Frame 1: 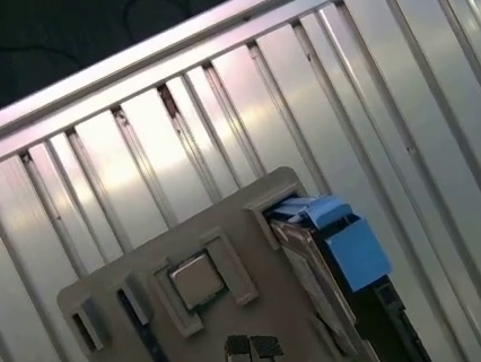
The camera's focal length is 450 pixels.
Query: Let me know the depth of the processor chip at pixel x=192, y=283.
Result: About 0.331 m
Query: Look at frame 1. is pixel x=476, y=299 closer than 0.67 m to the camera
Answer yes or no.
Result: Yes
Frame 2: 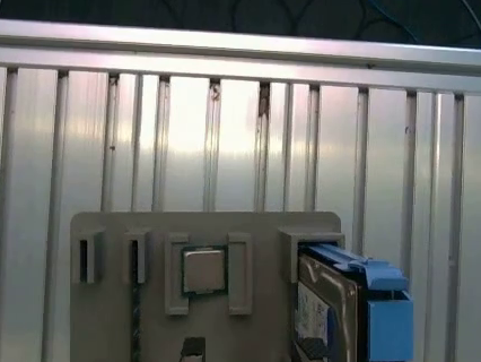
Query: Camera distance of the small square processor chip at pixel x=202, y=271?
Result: About 0.332 m
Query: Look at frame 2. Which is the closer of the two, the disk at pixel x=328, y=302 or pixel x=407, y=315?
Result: Pixel x=407, y=315
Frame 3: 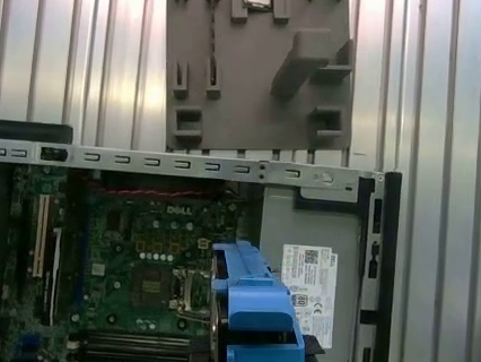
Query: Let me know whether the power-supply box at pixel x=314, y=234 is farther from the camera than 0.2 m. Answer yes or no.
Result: Yes
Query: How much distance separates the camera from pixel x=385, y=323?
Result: About 0.338 m
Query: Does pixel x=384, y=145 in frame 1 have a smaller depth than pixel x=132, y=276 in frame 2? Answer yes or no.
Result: No
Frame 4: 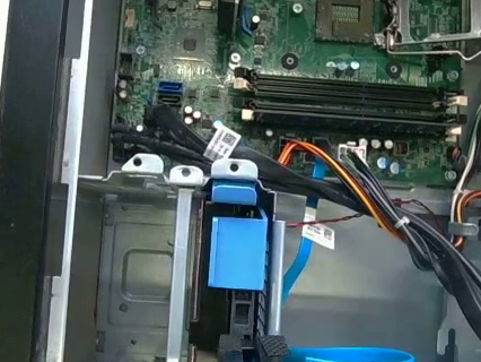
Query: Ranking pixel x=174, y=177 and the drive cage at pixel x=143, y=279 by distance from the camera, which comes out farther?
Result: The drive cage at pixel x=143, y=279
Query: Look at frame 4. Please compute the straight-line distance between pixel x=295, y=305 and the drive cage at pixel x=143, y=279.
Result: About 0.111 m
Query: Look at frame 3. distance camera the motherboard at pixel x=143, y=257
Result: About 0.471 m
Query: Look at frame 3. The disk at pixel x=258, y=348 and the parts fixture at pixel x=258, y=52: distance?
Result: About 0.430 m
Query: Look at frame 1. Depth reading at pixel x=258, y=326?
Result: About 0.342 m
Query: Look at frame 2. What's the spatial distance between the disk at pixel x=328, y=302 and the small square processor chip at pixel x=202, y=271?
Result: About 0.118 m
